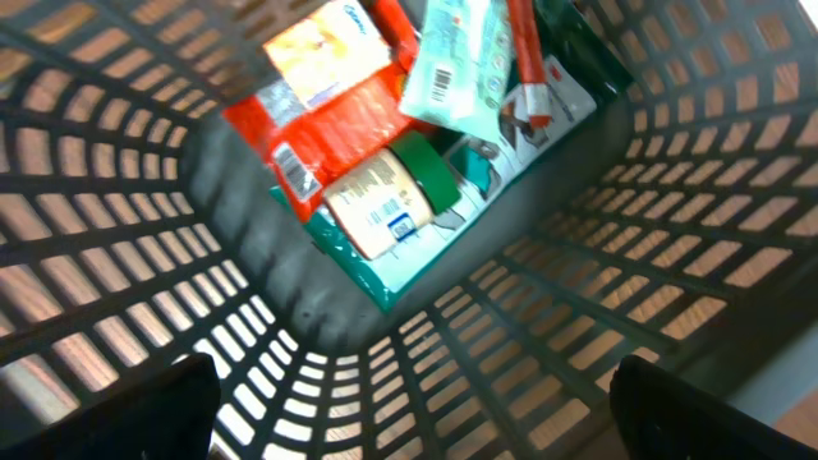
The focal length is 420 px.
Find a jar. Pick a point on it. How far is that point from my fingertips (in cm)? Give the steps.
Where the fingertips would meet: pixel (407, 377), depth ≈ 9.5 cm
Jar: pixel (385, 199), depth ≈ 28.3 cm
Ahead = object depth − fingertip depth = 28.3 − 9.5 = 18.8 cm
Right of the fingertips ≈ -1.7 cm
Down from the fingertips ≈ -5.4 cm
Total distance = √(ahead² + right² + down²) = √(18.8² + (-1.7)² + (-5.4)²) = 19.6 cm
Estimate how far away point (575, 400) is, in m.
0.18
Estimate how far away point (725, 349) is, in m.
0.15
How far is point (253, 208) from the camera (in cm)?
34.7
